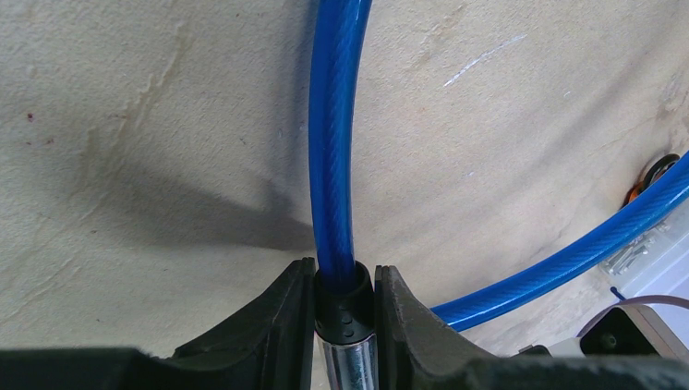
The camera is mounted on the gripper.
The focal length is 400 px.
Which sits in front relative to the camera, the spot at pixel [18, 127] or the spot at pixel [32, 322]?
Closer: the spot at pixel [18, 127]

What's the extra depth of the spot at pixel [527, 127] beyond the spot at pixel [446, 19] (cm)?
5.8 centimetres behind.

Is the spot at pixel [676, 384] nearer to the camera than the spot at pixel [240, 190], or the other way round?
I'd say the spot at pixel [676, 384].

